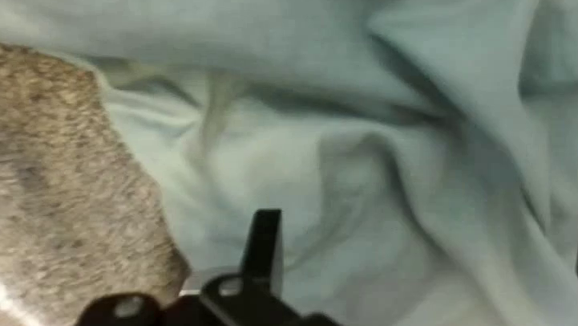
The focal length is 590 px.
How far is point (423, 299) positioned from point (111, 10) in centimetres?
16.3

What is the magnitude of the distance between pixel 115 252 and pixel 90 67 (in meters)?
0.060

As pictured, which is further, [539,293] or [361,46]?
[539,293]

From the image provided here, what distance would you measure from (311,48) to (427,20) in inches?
1.44

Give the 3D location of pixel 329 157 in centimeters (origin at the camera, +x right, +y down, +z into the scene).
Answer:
(1.4, -0.2, 20.3)

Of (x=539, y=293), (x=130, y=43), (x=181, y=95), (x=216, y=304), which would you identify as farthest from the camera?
(x=539, y=293)

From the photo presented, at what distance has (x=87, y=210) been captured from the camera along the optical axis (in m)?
0.189

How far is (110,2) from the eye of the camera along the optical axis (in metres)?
0.163

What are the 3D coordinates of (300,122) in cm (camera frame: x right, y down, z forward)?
(0.4, -1.4, 19.8)

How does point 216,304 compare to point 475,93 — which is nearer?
point 216,304

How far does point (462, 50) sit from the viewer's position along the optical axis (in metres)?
0.176

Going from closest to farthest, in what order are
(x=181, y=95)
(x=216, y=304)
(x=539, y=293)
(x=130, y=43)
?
1. (x=216, y=304)
2. (x=130, y=43)
3. (x=181, y=95)
4. (x=539, y=293)

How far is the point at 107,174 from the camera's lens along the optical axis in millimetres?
195

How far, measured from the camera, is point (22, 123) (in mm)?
179

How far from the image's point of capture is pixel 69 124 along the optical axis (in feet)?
0.620

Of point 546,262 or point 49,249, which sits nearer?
point 49,249

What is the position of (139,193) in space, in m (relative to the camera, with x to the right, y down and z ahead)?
(-0.050, 0.010, 0.201)

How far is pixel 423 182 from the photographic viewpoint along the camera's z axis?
0.210 metres

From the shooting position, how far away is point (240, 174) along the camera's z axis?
0.655 ft

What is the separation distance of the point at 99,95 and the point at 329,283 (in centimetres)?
10.8

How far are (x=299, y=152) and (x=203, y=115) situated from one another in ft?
0.113

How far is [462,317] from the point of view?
24.2 cm

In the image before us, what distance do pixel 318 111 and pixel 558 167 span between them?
0.093 m
